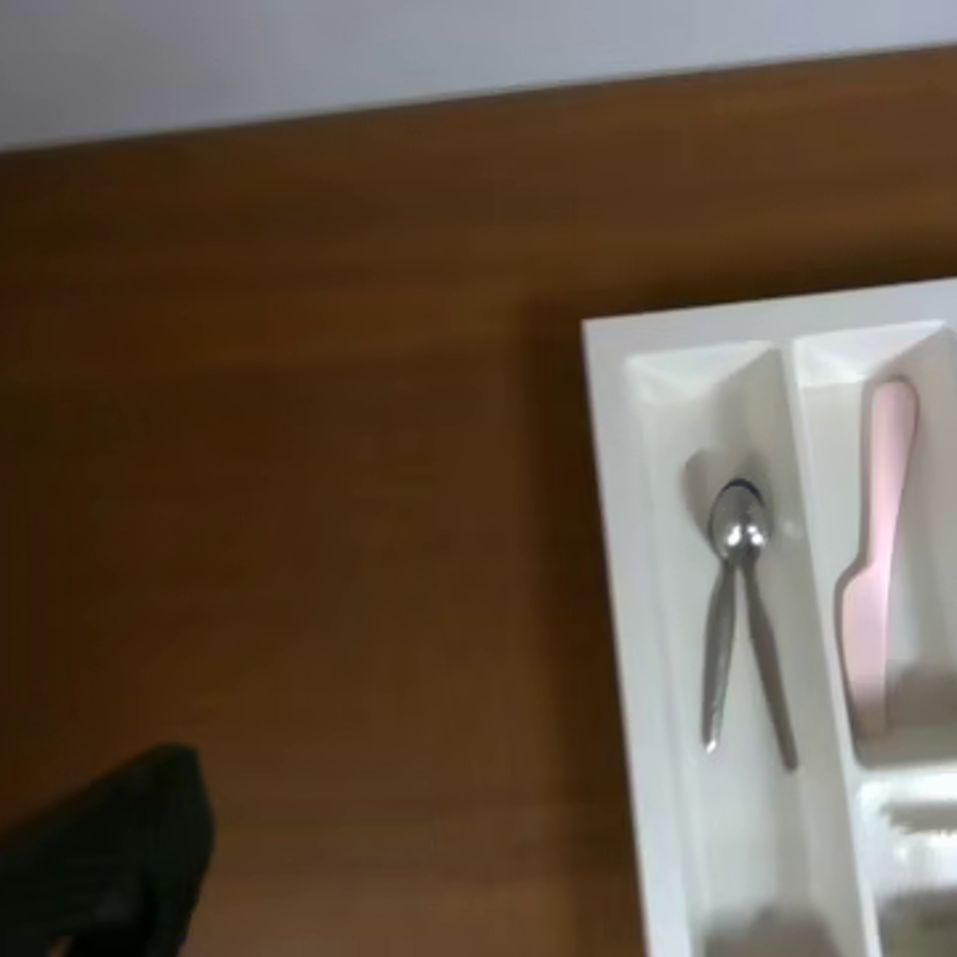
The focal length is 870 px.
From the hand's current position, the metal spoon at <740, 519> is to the right.
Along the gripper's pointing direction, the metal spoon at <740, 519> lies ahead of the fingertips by 0.305 m.
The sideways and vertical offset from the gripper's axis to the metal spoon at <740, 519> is 0.068 m right and 0.133 m down.
